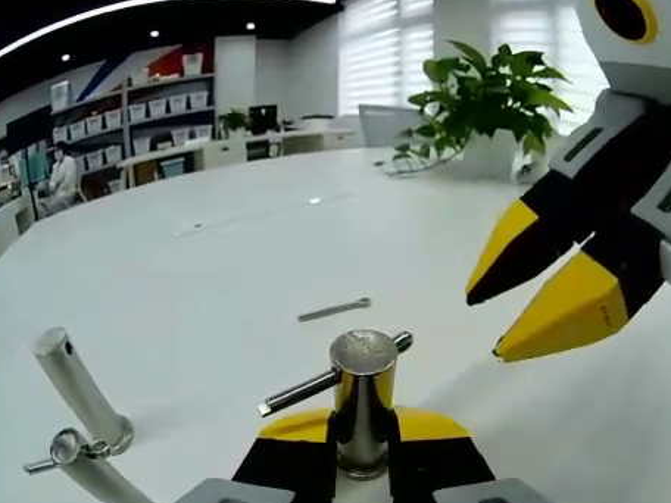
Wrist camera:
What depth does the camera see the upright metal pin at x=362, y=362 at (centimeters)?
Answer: It's about 8 centimeters away.
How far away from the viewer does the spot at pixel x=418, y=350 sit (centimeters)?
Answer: It's roughly 17 centimeters from the lens.
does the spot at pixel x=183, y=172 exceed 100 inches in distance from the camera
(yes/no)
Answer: Yes.
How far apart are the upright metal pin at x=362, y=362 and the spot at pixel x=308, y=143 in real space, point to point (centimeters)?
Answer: Around 344 centimeters, point to point.
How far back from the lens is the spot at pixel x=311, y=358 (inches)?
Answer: 7 inches.
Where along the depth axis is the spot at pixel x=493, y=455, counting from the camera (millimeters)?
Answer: That's 103 millimeters.
